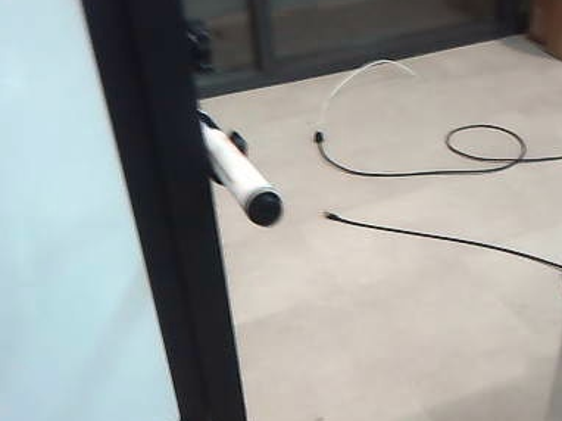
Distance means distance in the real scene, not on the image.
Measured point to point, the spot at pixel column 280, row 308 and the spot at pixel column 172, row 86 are 1.22m apart.
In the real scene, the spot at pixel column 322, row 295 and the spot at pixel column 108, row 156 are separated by 1.23m, point to point.
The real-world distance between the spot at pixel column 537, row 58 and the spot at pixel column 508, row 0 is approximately 0.29m.
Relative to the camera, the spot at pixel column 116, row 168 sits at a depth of 0.30m.
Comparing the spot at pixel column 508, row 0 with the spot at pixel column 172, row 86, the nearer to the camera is the spot at pixel column 172, row 86.
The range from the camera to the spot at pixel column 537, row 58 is 2.66m.
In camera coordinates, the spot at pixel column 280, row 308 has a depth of 1.47m.
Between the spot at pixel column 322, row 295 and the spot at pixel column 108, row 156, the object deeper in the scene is the spot at pixel column 322, row 295.
